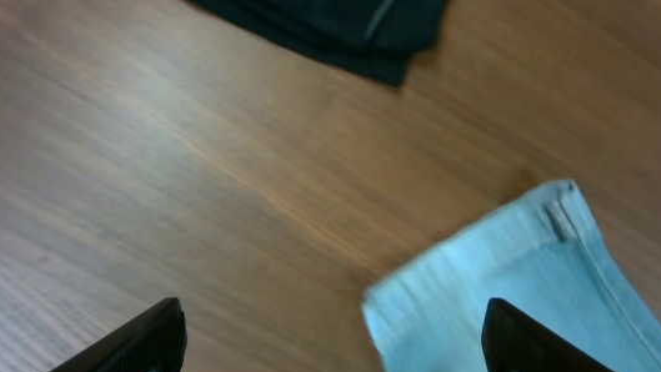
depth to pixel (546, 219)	31.2 cm
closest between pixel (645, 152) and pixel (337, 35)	pixel (337, 35)
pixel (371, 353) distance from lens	28.8 cm
